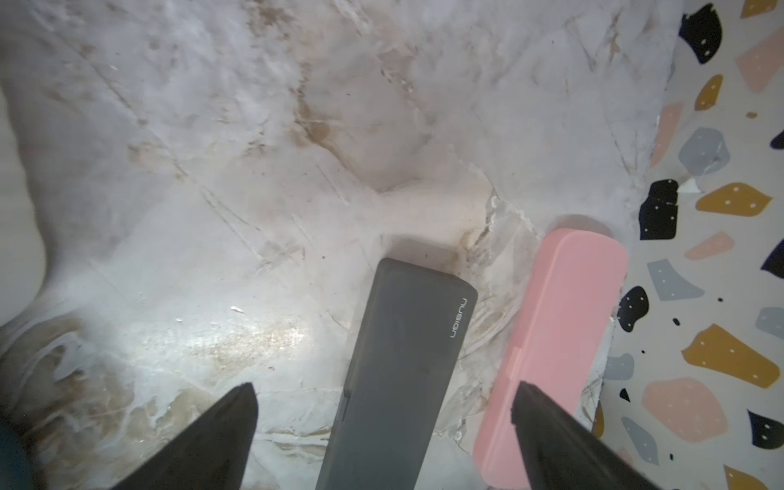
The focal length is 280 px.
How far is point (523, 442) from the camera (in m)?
0.09
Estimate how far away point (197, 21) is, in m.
0.15
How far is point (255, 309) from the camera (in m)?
0.18
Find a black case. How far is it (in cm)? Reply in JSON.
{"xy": [420, 303], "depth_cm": 17.9}
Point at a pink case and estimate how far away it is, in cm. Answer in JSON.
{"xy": [573, 293], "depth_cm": 21.7}
